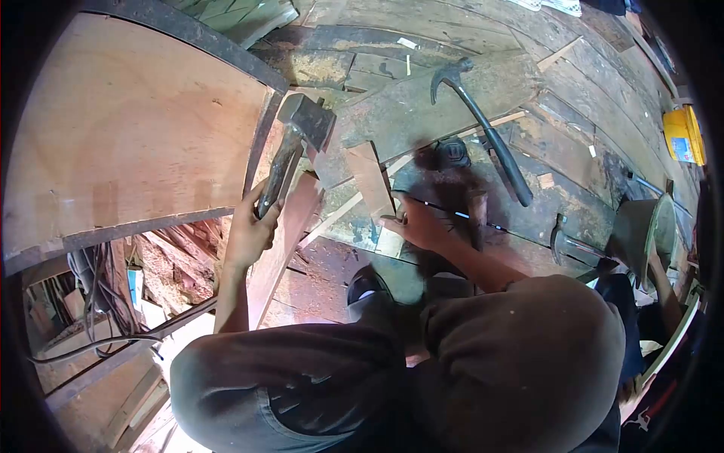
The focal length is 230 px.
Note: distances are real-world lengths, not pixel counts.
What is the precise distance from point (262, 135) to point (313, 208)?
21.1cm

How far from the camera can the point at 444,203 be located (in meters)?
0.486

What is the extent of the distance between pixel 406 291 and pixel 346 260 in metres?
0.166

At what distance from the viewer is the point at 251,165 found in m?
0.482

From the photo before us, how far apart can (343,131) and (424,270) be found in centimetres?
35.2

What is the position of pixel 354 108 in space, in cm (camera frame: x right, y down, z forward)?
(-0.8, -23.7, 40.2)

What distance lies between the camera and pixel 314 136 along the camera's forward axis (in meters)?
0.364

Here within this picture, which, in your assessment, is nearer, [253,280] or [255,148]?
[255,148]

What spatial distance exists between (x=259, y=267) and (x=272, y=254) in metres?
0.059

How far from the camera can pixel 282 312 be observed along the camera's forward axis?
620mm

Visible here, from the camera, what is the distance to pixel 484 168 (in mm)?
451

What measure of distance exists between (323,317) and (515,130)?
2.249 ft

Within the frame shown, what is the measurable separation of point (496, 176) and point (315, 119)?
40.1 cm

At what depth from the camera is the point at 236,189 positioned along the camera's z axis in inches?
17.96

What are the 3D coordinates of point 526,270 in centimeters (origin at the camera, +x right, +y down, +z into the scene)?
(42.7, 9.9, 47.4)

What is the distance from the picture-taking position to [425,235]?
0.395 meters

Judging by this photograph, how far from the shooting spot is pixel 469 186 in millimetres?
465

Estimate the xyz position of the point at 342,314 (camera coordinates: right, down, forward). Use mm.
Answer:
(-43, 215, 581)

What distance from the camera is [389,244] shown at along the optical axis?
0.529 meters
